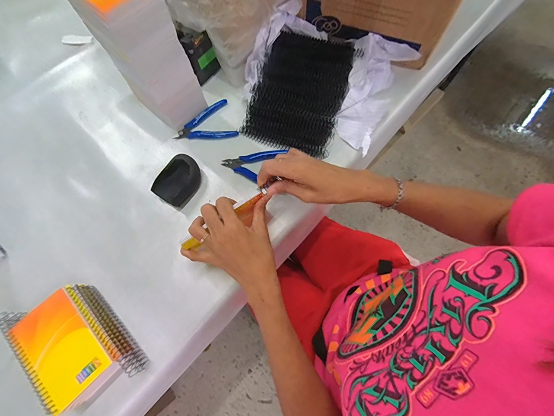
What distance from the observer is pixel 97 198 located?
18.45 inches

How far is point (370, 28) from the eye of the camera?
1.660ft

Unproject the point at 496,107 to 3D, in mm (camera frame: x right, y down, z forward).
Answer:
(1098, -504, 1339)

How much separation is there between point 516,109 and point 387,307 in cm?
156.9

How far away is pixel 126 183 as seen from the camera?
47.7 centimetres

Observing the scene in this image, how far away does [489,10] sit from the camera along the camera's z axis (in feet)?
2.143

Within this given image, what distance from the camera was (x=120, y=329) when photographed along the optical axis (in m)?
0.381

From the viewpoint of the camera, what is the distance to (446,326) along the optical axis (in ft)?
0.780

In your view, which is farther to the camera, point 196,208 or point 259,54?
point 259,54

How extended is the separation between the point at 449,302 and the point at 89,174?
0.569 meters

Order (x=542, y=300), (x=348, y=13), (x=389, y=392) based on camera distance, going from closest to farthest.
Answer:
(x=542, y=300), (x=389, y=392), (x=348, y=13)

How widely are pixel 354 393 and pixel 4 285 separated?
1.717 feet

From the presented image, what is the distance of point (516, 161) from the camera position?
1.234 metres

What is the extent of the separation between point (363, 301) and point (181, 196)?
339 millimetres

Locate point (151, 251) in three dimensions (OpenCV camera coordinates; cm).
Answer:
(-20.5, 7.1, 43.5)

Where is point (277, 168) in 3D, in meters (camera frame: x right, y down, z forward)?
(0.000, -0.052, 0.350)

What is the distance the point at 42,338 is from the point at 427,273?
484 millimetres

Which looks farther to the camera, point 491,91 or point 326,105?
point 491,91

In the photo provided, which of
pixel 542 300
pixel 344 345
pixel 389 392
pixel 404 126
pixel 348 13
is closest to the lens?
pixel 542 300

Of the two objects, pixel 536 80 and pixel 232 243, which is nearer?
pixel 232 243

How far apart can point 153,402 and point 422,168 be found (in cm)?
135.2

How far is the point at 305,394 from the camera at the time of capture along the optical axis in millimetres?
320

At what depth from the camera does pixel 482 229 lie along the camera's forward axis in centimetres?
35.4
